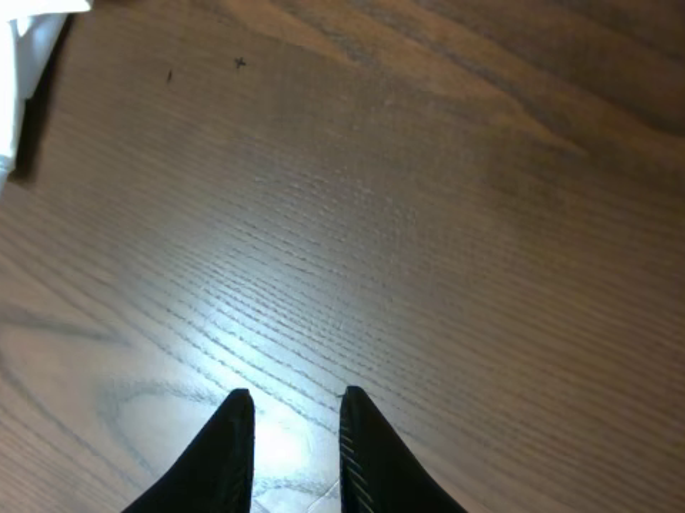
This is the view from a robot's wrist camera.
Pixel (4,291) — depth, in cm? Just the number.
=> 25.7
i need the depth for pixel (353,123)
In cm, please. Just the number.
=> 21.8
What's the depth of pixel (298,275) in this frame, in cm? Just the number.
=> 23.1
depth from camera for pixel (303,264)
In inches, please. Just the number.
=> 9.0
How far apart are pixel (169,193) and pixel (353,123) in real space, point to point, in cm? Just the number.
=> 10.1
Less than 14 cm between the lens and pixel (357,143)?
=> No
